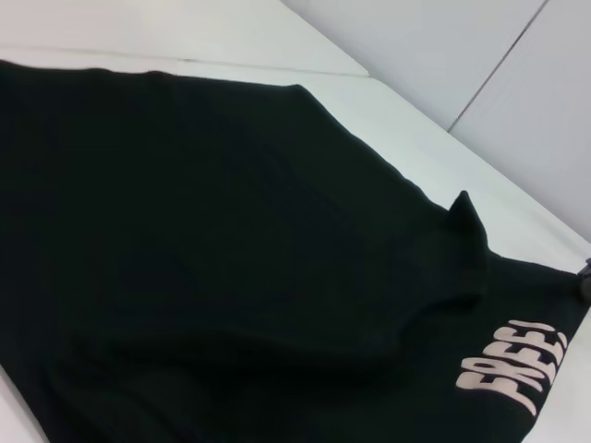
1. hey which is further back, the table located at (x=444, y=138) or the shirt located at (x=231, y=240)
The table is more distant.
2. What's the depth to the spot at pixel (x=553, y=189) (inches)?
That's 36.5 in.
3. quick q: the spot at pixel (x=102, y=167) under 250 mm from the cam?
No.
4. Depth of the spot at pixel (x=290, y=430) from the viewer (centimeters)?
Maybe 29.6 cm.
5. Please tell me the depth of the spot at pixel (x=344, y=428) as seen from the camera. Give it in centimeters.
It's about 30.9 cm away.
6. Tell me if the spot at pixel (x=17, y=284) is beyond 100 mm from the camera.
Yes.
